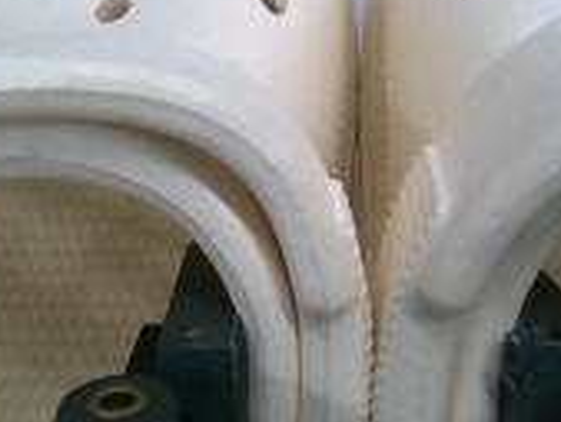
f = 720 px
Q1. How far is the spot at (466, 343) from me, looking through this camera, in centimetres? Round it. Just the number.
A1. 8

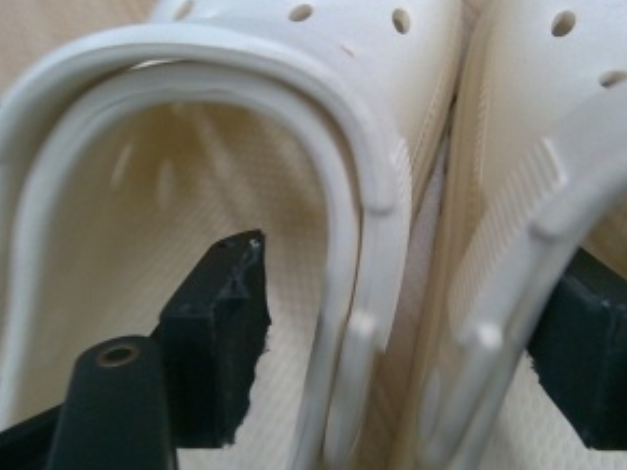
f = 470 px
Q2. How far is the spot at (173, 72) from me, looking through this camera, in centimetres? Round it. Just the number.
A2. 8

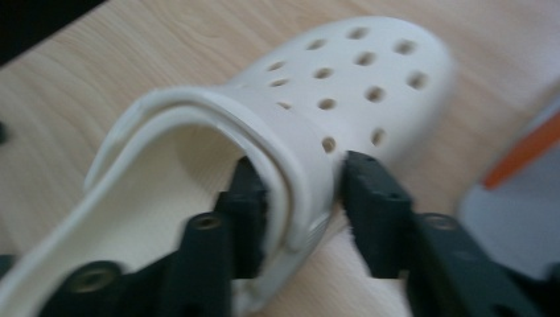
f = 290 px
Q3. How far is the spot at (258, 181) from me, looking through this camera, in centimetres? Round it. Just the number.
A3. 8

